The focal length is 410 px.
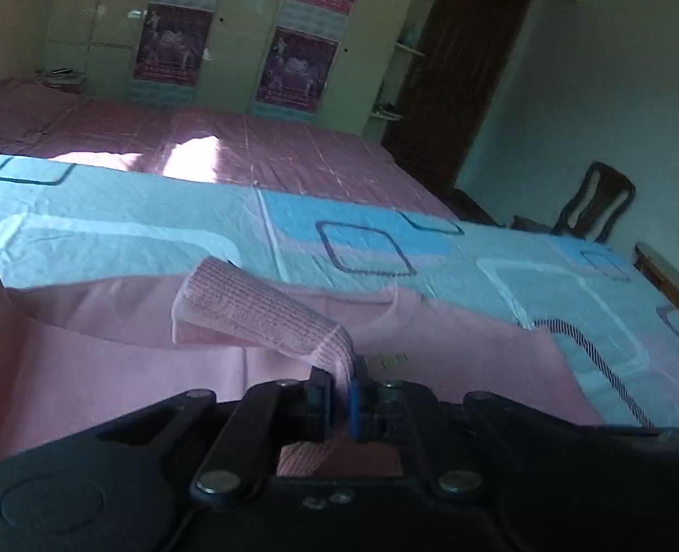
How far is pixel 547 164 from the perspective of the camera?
8.695ft

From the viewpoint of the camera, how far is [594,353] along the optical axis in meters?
0.431

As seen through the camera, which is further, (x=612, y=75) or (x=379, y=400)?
(x=612, y=75)

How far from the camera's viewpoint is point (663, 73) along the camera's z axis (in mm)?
1683

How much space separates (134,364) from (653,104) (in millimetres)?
2800

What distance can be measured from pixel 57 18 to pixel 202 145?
157.0cm

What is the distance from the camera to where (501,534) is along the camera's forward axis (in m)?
0.048

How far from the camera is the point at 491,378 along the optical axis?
1.103ft

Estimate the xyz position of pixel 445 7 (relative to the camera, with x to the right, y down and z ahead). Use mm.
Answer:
(801, -2024, 2546)

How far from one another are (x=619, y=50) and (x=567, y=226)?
1323 mm

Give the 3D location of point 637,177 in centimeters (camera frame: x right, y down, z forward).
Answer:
(179.6, -58.3, 194.5)

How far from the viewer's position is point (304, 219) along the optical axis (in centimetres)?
48.2

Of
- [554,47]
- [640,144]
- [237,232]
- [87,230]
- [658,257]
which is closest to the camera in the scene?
[87,230]

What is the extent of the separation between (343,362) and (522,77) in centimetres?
353.9

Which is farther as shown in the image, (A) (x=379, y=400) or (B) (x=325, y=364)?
(B) (x=325, y=364)

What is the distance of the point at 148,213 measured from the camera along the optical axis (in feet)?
1.259

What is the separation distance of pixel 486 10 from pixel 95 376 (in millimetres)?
3503

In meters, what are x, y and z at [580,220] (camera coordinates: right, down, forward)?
(1.530, -0.345, 2.267)

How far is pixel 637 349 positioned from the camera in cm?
47.5

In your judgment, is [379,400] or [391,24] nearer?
[379,400]

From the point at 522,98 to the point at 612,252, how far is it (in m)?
2.639

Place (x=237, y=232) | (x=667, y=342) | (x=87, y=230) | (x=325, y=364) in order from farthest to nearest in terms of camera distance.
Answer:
(x=667, y=342) > (x=237, y=232) > (x=87, y=230) > (x=325, y=364)

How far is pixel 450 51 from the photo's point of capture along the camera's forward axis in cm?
278.9
